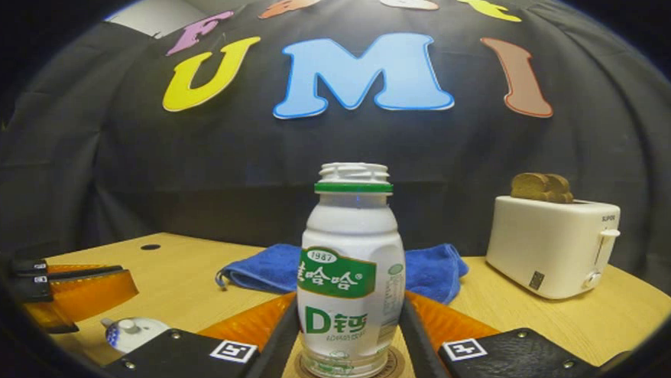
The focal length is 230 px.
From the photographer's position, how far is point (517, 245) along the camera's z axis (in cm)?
24.2

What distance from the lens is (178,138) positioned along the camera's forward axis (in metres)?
0.56

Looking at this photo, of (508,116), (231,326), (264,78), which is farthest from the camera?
(264,78)

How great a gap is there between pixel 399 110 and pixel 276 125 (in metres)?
0.26

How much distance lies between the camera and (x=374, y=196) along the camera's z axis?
0.11 m

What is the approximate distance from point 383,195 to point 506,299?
0.28m

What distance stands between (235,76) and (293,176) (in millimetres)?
374

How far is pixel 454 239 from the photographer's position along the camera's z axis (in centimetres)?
39.7

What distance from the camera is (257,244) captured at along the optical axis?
1.645ft

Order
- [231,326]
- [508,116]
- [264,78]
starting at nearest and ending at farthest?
1. [231,326]
2. [508,116]
3. [264,78]

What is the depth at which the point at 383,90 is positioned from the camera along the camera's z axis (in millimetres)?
411

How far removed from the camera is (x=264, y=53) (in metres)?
0.47

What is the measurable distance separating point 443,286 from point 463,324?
19.4 cm

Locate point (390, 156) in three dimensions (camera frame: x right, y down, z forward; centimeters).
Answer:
(10.1, -7.0, 42.0)

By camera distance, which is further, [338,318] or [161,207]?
[161,207]

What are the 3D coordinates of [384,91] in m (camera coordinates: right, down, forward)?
(0.095, -0.223, 0.411)

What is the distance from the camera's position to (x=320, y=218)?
10.7 centimetres

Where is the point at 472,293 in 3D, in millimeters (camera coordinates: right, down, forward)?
(196, 157, 247)

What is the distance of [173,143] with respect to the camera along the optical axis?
558mm

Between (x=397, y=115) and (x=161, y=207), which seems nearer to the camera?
(x=397, y=115)

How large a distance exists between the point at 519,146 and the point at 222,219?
71.6 centimetres

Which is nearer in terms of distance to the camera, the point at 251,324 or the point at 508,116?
the point at 251,324

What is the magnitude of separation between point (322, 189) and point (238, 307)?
230mm
